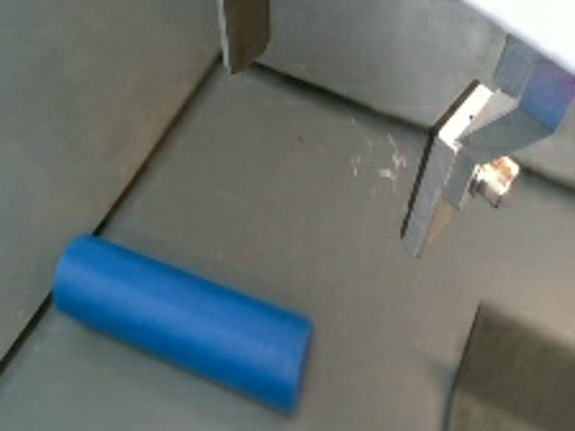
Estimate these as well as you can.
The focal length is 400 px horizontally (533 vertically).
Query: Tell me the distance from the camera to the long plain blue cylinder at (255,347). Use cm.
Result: around 21.1 cm
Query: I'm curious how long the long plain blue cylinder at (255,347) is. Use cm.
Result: around 15.0 cm
